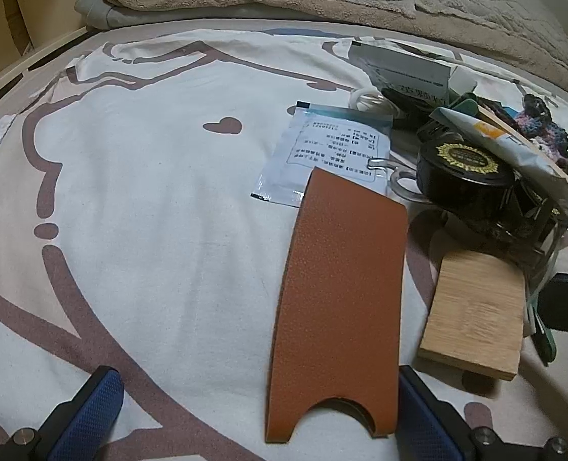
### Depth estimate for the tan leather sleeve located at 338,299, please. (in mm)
102 millimetres

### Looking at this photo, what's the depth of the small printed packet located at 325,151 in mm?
171 millimetres

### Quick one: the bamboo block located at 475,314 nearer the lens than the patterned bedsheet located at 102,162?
yes

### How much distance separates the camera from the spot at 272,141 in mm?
187 millimetres

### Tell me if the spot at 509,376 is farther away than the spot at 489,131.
no

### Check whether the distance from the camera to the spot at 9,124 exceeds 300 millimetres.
no

